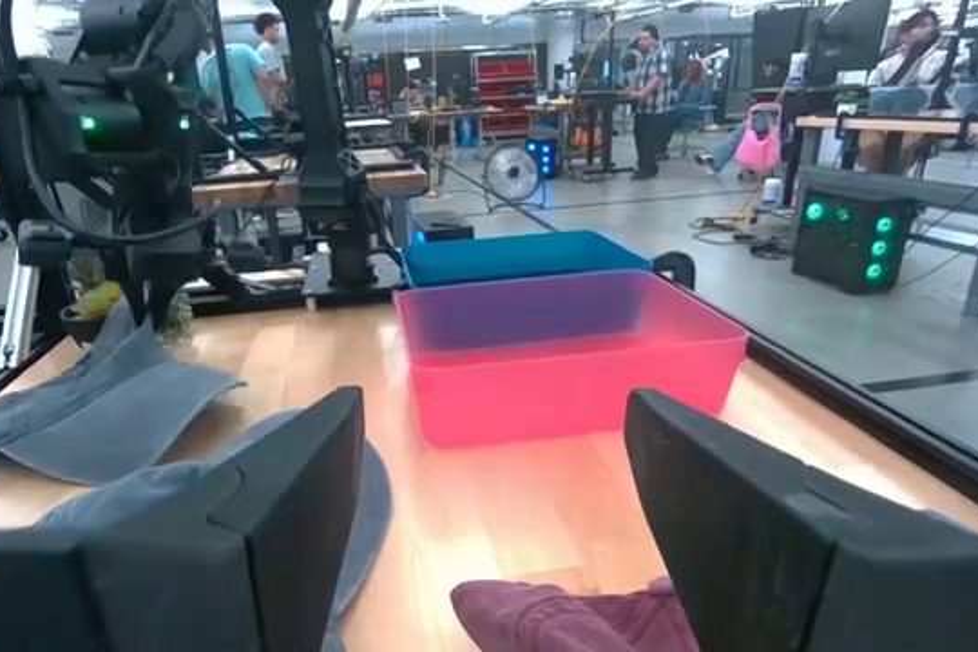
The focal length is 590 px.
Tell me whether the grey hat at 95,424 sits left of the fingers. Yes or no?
yes
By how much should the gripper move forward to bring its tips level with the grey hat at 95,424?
0.295 m forward.
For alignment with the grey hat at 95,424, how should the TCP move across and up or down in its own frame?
0.270 m left, 0.169 m down.
